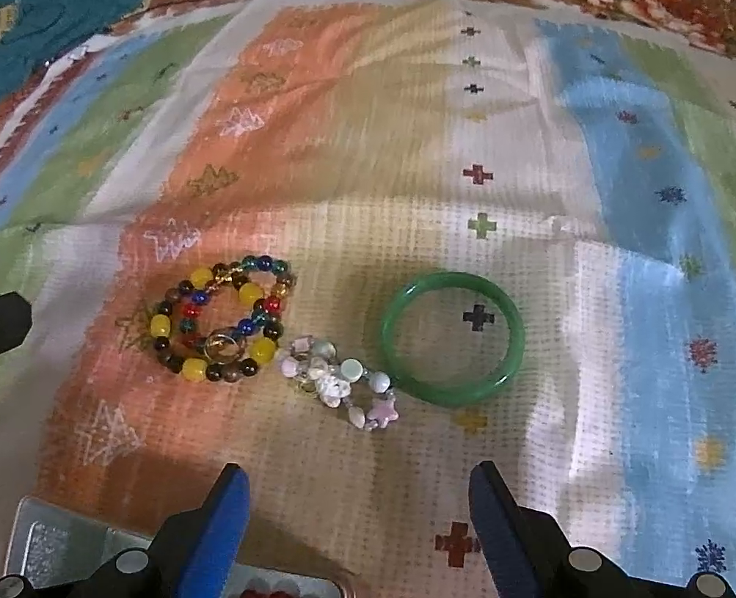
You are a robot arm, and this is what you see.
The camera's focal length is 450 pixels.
The depth of point (657, 361) is 0.207 meters.
Straight-line distance, point (668, 119) to point (266, 138): 0.355 meters.
Relative to the camera, point (706, 554) sits at a depth of 0.148 meters.
The depth of point (266, 138) exceeds that of point (275, 573) by 0.169 meters.
